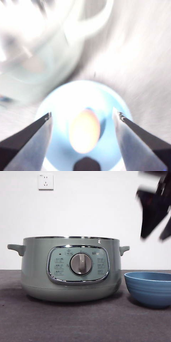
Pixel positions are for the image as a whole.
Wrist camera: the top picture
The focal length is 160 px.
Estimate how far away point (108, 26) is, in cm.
29.2
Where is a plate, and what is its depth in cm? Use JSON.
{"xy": [56, 103], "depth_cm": 22.0}
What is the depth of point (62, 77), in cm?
22.2
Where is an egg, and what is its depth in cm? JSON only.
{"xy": [85, 131], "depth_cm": 21.2}
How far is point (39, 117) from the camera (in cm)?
20.0
